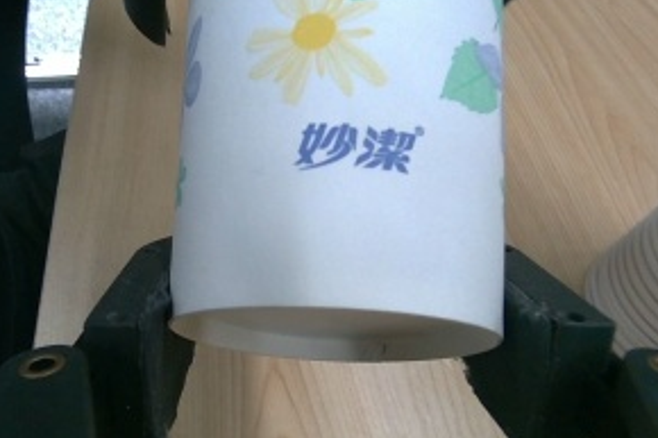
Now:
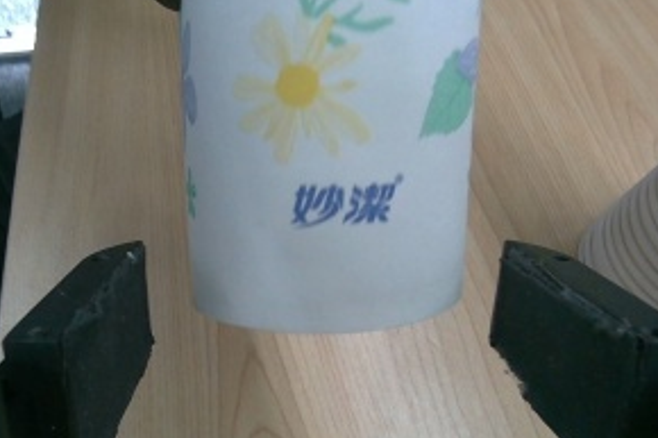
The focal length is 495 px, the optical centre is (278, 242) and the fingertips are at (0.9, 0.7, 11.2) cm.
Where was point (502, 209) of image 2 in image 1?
[513, 242]
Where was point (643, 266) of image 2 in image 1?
[647, 300]
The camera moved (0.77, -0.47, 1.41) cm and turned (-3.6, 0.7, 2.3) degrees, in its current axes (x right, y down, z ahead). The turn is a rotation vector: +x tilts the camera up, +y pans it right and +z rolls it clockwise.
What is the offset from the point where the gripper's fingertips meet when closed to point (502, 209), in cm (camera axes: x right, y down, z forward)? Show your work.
Match in image 1: (513, 242)
Lens distortion: small
Without the rotation = (513, 242) rotated by (3.6, -0.7, -2.3) degrees = (505, 202)
Parallax in y = 202 - 209 = -7 px, too small to triangulate
Depth by eye ≈ 23.7 cm
Right of the camera = (x - centre x) × depth / focal length = (502 - 278) × 23.7 / 495 = 10.7 cm
Down from the camera = (y - centre y) × depth / focal length = (209 - 242) × 23.7 / 495 = -1.6 cm
From the fingertips = (right, down, depth) - fingertips = (10.7, -1.6, 23.7) - (0.9, 0.7, 11.2) = (9.8, -2.3, 12.5) cm
Between the fingers? no
